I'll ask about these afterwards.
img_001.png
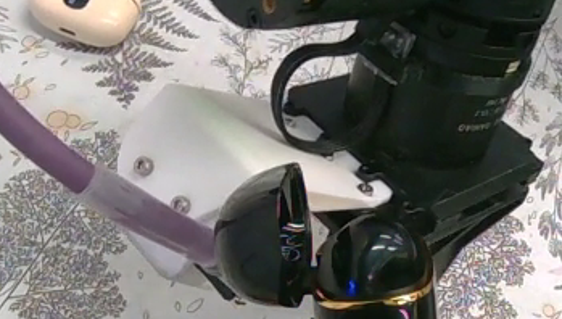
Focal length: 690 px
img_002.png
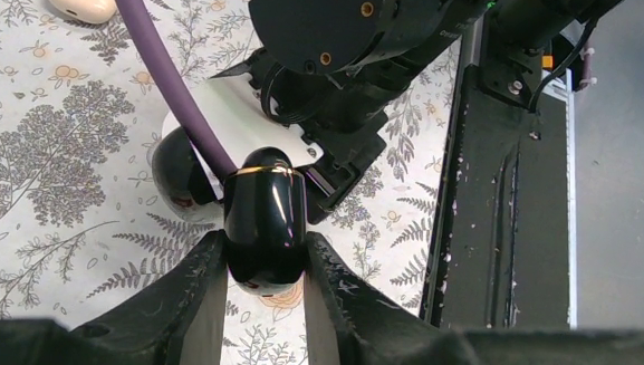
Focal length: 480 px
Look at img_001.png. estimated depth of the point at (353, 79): 24.5 centimetres
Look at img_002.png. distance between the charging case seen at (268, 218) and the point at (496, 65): 46.8 centimetres
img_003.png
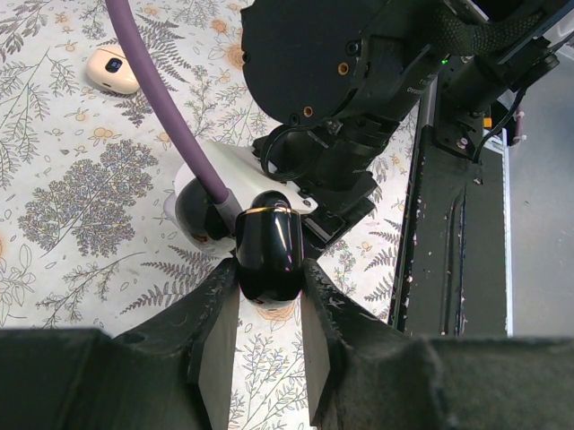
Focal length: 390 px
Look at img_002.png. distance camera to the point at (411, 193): 42.5 centimetres
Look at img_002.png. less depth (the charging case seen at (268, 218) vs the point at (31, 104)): The charging case seen at (268, 218)
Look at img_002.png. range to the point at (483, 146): 47.7 centimetres
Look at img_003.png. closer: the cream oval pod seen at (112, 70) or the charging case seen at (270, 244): The charging case
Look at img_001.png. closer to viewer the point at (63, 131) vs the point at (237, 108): The point at (237, 108)
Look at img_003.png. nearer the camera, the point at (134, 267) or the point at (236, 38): The point at (134, 267)
